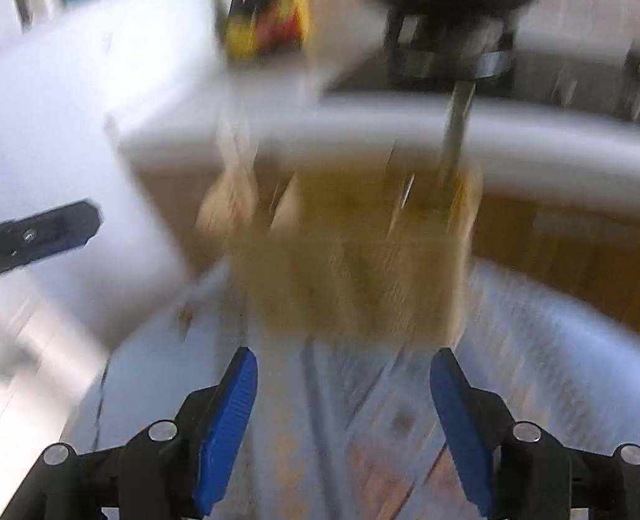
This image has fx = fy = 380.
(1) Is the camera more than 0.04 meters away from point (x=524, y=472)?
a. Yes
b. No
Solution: a. Yes
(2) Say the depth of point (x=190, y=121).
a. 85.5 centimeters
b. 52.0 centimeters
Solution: b. 52.0 centimeters
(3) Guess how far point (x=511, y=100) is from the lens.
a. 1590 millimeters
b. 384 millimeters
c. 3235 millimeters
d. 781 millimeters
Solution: b. 384 millimeters
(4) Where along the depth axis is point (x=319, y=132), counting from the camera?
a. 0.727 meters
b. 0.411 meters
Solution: b. 0.411 meters
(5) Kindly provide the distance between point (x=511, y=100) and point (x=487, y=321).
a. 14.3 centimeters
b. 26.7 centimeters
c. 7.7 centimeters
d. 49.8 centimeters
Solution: b. 26.7 centimeters
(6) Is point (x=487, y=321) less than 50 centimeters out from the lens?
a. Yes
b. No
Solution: a. Yes
